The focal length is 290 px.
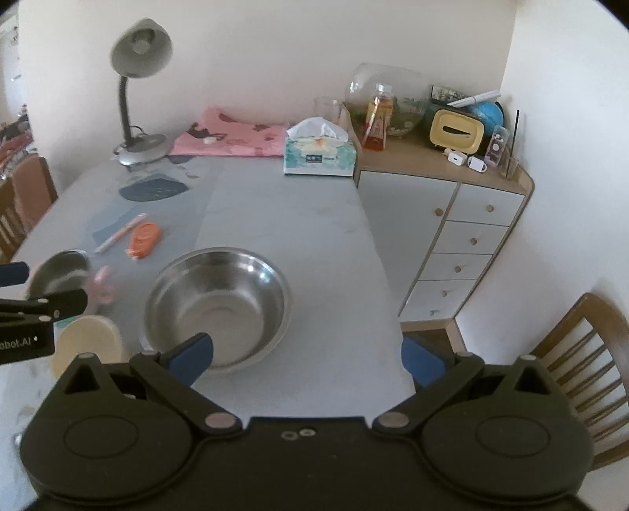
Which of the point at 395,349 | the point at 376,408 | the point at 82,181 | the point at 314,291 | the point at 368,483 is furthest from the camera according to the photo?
the point at 82,181

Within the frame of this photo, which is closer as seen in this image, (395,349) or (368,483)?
(368,483)

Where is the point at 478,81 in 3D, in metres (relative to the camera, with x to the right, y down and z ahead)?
(0.608, -0.668, 0.759)

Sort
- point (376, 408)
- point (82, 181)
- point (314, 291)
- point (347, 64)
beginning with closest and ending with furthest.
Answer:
point (376, 408) → point (314, 291) → point (82, 181) → point (347, 64)

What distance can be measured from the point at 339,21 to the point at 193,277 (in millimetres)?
826

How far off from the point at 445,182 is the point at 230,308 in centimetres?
63.6

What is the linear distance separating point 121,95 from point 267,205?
550 mm

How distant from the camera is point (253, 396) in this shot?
30.7cm

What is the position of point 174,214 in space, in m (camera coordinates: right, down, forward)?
(-0.263, -0.103, 0.526)

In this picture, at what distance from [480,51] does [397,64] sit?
33.2 centimetres

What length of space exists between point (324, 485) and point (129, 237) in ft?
1.82

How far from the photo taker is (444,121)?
73.8cm

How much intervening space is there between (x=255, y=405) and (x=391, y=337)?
7.76 inches

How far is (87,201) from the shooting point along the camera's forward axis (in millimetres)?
548

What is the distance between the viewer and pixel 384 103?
646 millimetres

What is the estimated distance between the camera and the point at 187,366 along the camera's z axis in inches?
4.00

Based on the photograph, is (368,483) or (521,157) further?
(521,157)

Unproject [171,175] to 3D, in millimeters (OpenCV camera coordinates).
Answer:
(-335, -224, 634)

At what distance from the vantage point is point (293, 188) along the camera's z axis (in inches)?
24.22

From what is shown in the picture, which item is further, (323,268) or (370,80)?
(370,80)

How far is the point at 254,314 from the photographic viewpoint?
381mm

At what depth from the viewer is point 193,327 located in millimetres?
360

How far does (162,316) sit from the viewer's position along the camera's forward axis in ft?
1.10
